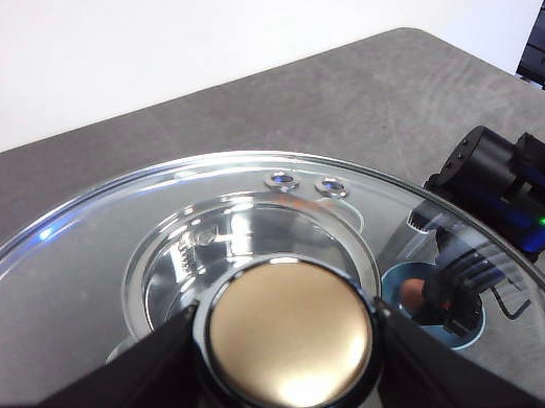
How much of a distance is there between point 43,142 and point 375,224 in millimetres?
761

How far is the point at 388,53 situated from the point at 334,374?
1076 millimetres

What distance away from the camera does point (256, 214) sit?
0.20m

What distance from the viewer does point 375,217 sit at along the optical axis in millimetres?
208

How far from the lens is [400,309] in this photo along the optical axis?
197 millimetres

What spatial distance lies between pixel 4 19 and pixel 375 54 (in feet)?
2.36

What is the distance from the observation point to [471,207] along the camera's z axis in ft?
1.33

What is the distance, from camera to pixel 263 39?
946mm

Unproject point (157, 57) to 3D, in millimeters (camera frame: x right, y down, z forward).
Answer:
(-198, -253, 837)

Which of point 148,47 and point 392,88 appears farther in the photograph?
point 392,88

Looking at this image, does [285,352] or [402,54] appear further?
[402,54]

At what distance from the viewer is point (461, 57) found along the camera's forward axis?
1069 mm

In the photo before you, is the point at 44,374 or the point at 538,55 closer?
the point at 44,374

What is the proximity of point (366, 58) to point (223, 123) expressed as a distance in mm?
400

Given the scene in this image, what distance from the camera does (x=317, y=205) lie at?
20.5 centimetres

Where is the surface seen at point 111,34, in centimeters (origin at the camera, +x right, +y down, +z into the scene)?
(-25.2, -26.6, 76.5)

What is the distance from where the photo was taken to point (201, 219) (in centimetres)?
19.7

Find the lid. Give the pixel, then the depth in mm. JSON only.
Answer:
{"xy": [91, 270], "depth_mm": 185}
